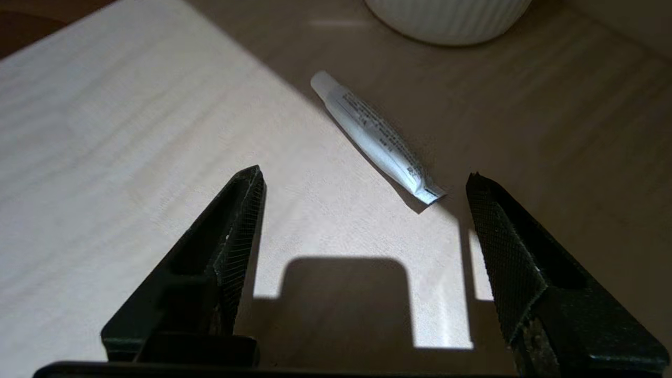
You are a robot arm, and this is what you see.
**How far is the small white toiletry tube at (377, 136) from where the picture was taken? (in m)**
about 0.135 m

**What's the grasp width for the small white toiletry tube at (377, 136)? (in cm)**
about 1.6 cm

